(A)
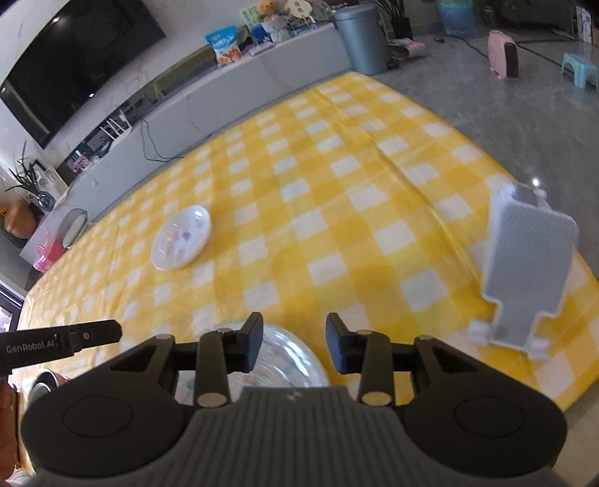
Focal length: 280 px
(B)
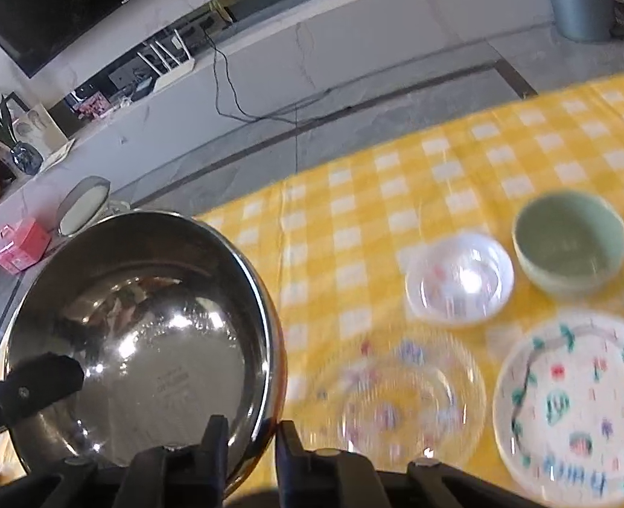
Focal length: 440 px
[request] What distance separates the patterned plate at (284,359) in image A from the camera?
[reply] 0.195m
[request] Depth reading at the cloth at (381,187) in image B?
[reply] 0.508m
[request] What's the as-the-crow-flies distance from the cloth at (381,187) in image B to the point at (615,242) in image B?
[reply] 0.271m
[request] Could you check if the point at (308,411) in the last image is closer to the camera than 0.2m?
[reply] no
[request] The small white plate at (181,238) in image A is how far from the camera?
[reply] 0.338m
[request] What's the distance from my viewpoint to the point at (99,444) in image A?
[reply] 0.034m
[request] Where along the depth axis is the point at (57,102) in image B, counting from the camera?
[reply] 1.833m
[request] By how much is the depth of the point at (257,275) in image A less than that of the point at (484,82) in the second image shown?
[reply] 1.013m
